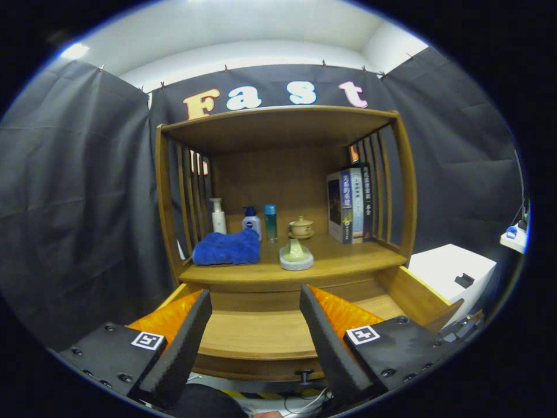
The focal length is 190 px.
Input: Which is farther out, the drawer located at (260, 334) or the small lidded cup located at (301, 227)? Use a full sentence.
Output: Ranking the drawer located at (260, 334) and the small lidded cup located at (301, 227) by depth, the farther comes out as the small lidded cup.
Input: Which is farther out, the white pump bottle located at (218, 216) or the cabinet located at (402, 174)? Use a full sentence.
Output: Ranking the white pump bottle located at (218, 216) and the cabinet located at (402, 174) by depth, the farther comes out as the white pump bottle.
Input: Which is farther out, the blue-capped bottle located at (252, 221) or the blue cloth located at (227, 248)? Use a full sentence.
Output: Ranking the blue-capped bottle located at (252, 221) and the blue cloth located at (227, 248) by depth, the farther comes out as the blue-capped bottle.
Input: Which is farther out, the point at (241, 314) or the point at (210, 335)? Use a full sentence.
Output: Ranking the point at (241, 314) and the point at (210, 335) by depth, the farther comes out as the point at (241, 314).
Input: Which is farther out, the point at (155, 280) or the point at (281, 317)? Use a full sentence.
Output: Ranking the point at (155, 280) and the point at (281, 317) by depth, the farther comes out as the point at (155, 280).
